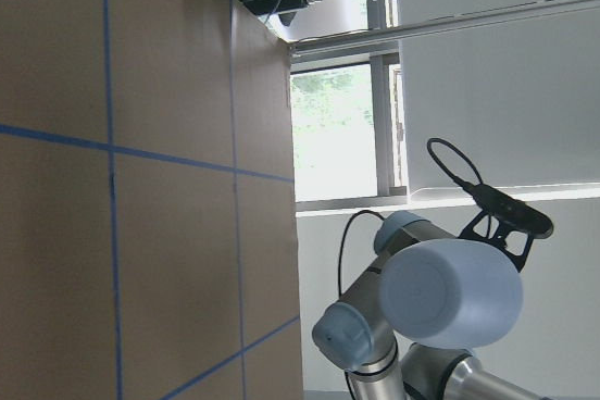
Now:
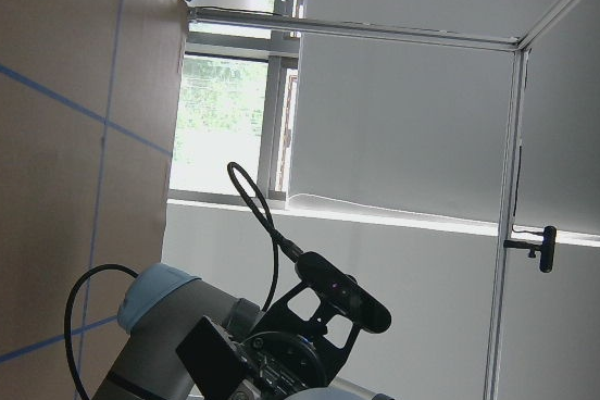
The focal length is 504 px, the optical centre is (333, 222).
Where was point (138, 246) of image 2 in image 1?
[278, 269]
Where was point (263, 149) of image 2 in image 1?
[378, 147]
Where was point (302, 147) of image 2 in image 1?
[415, 141]
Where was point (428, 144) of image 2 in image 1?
[548, 111]
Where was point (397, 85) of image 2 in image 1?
[504, 57]
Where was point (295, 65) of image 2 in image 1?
[396, 61]
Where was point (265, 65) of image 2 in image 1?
[368, 66]
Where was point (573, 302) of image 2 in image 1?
out of view
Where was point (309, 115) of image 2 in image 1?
[417, 107]
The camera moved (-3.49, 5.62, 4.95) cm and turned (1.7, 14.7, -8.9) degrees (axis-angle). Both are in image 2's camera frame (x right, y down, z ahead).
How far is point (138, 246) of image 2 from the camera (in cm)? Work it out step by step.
Match in image 1: (278, 269)
Lens distortion: small
Without the rotation = (278, 269) rotated by (-1.7, -14.7, 8.9) degrees = (132, 268)
Shift in y = 268 - 246 = 22 px
Pixels from centre = 268 - 222 = 46 px
Depth = (focal length · move down - pixels from centre · move ahead) / shift = (504 · 5.62 - 46 · 4.95) / 22 = (2832.48 - 227.7) / 22 = 2604.78 / 22 = 118.4 cm
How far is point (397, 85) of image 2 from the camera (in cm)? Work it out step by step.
Match in image 1: (504, 57)
Lens distortion: small
Without the rotation = (504, 57) rotated by (-1.7, -14.7, 8.9) degrees = (389, 99)
Shift in y = 99 - 85 = 14 px
Pixels from centre = 99 - 222 = -123 px
Depth = (focal length · move down - pixels from centre · move ahead) / shift = (504 · 5.62 - (-123) · 4.95) / 14 = (2832.48 - (-608.85)) / 14 = 3441.33 / 14 = 245.8 cm
